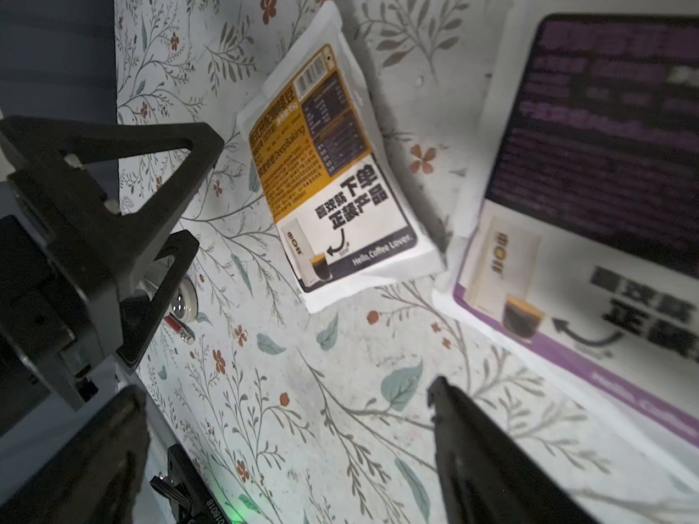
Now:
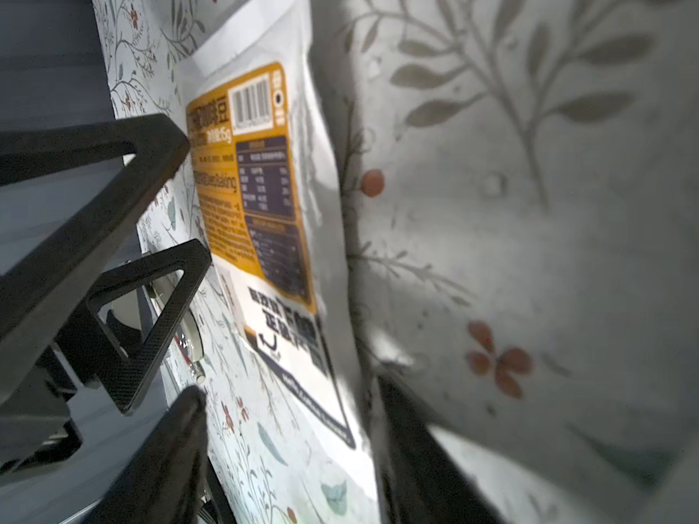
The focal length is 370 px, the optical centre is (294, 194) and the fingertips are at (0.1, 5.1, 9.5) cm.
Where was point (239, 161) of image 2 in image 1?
[305, 111]
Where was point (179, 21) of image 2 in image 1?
[228, 38]
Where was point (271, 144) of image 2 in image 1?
[328, 81]
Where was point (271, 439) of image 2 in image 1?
[270, 338]
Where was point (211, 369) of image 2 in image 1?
[205, 324]
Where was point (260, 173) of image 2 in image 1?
[322, 102]
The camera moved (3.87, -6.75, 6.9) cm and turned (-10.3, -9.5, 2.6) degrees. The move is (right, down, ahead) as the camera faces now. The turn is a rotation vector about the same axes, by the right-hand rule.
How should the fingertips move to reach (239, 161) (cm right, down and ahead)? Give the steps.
Match in image 1: (305, 111)
Lens distortion: small
With the camera's turn undone = (305, 111) rotated by (10.3, 9.5, -2.6) degrees = (364, 33)
Parallax in y = 33 − 161 = -128 px
Pixels from centre = 33 − 194 = -161 px
Depth = (focal length × move down − pixels from centre × move ahead) / parallax = (370 × (-6.75) − (-161) × 6.9) / (-128) = (-2497.5 − (-1110.9)) / (-128) = -1386.6 / (-128) = 10.8 cm
Right of the camera = (x − centre x) × depth / focal length = (239 − 294) × 10.8 / 370 = -1.6 cm
Down from the camera = (y − centre y) × depth / focal length = (161 − 194) × 10.8 / 370 = -1.0 cm
From the fingertips = (right, down, depth) − fingertips = (-1.6, -1.0, 10.8) − (0.1, 5.1, 9.5) = (-1.7, -6.1, 1.3) cm
Between the fingers? no
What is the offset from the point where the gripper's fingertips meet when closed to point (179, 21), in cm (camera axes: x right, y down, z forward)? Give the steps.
Match in image 1: (228, 38)
Lens distortion: small
With the camera's turn undone = (228, 38) rotated by (10.3, 9.5, -2.6) degrees = (278, -42)
Parallax in x = 278 − 179 = 99 px
Pixels from centre = 278 − 294 = -16 px
Depth = (focal length × move right − pixels from centre × move ahead) / parallax = (370 × 3.87 − (-16) × 6.9) / 99 = (1431.9 − (-110.4)) / 99 = 1542.3 / 99 = 15.6 cm
Right of the camera ≈ -4.8 cm
Down from the camera ≈ -6.8 cm
From the fingertips = (right, down, depth) − fingertips = (-4.8, -6.8, 15.6) − (0.1, 5.1, 9.5) = (-4.9, -11.9, 6.1) cm
Between the fingers? no
